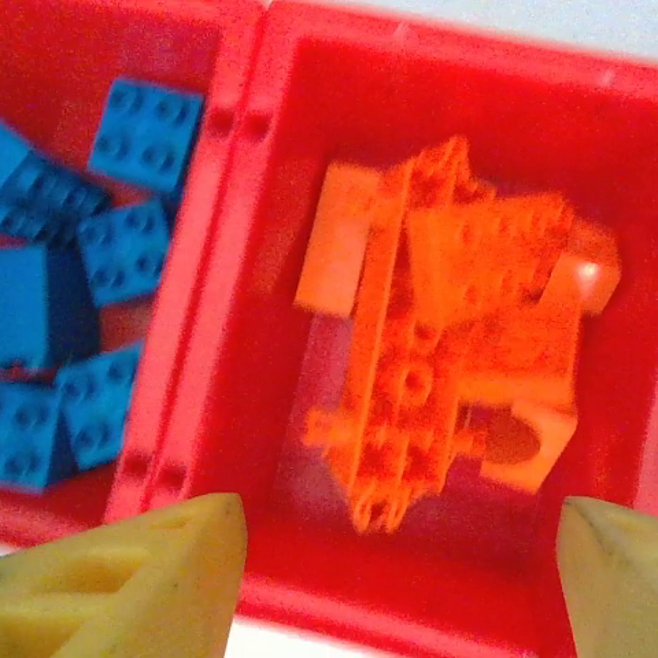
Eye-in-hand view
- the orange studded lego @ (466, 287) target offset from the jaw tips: Right 0.7 in, then up 0.6 in, then forward 2.7 in
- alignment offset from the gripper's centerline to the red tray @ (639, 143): Right 2.5 in, then up 2.0 in
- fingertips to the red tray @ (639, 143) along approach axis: 3.3 in
